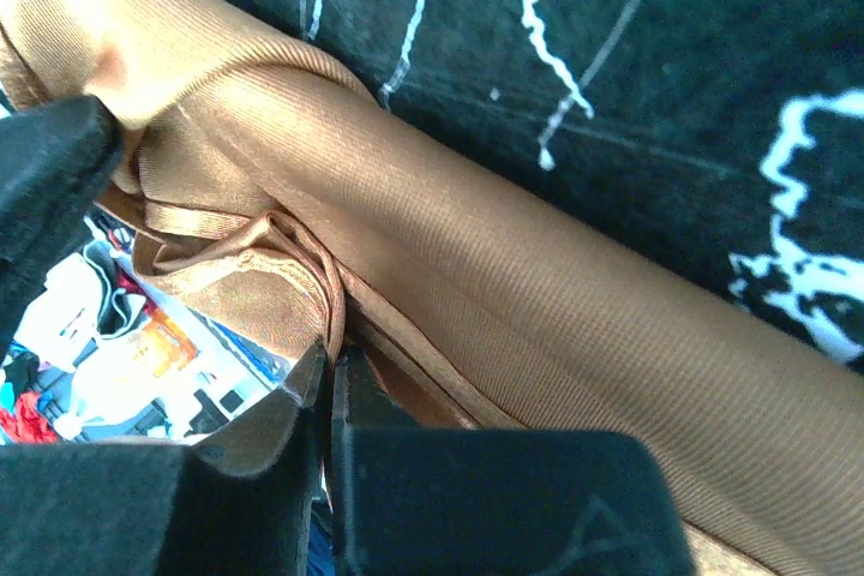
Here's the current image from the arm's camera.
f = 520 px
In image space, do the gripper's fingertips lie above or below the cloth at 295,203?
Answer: below
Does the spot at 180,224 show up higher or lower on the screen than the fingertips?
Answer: higher
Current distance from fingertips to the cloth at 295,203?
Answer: 5.7 cm
